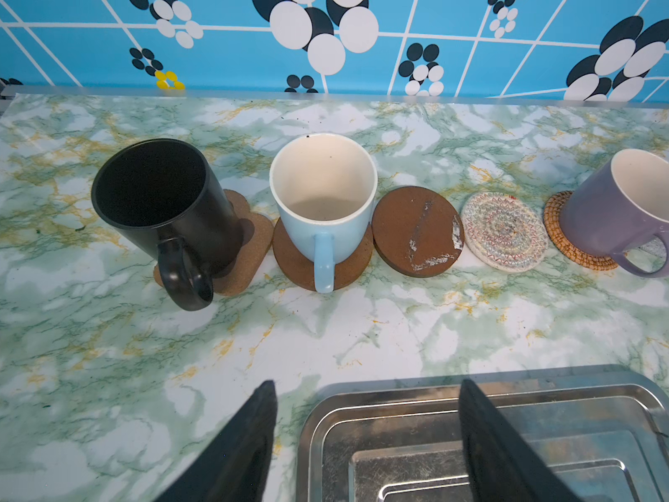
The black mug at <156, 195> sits 11 in from the camera.
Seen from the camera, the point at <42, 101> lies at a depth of 16 in.
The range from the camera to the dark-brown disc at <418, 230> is 12 in.
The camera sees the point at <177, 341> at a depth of 11 in.
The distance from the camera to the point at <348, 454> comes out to 10 in.
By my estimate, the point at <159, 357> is 11 in from the camera.
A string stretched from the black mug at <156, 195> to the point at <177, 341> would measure 5 in.
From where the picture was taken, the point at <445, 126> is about 16 in away.
